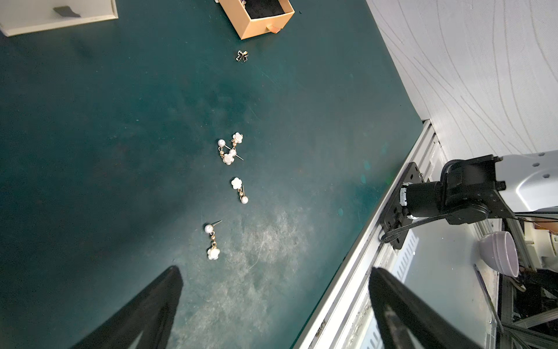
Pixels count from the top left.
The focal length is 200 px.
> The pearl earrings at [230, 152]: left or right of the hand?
Left.
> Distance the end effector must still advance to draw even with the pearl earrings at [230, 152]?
0.144 m forward.
